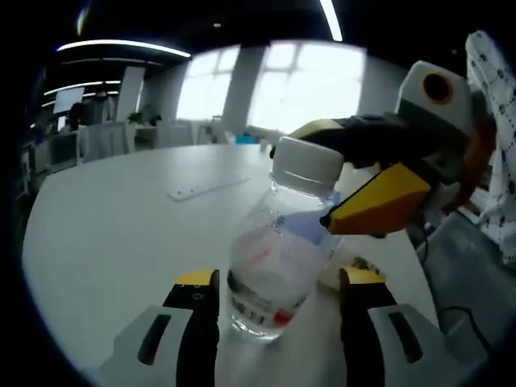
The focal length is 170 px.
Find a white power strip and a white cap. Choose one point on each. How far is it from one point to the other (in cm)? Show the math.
White power strip: at (206, 188), depth ≈ 43.3 cm
White cap: at (305, 164), depth ≈ 7.1 cm
Difference in the image plane ≈ 19.4 cm
Depth difference = 43.3 - 7.1 = 36.2 cm
Distance = sqrt(difference in the image plane^2 + depth difference^2) = sqrt(19.4^2 + 36.2^2) = 41.1 cm
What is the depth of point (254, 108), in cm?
267.6
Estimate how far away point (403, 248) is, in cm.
34.6
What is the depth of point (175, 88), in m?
3.259
